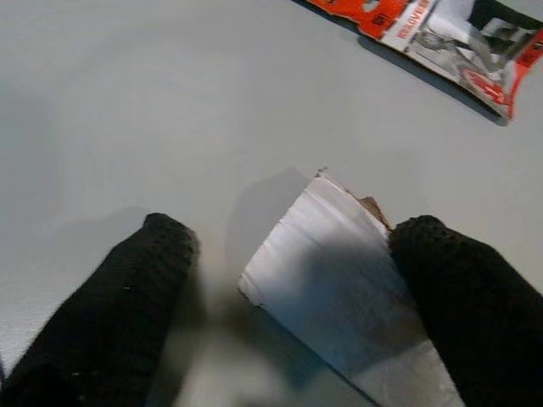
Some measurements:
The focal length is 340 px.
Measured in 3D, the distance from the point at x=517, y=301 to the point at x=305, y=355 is 2 inches.
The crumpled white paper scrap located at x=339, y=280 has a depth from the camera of 4 inches.
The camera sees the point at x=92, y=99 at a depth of 5 inches.
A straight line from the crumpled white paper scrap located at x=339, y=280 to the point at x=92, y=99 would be 4 inches long.
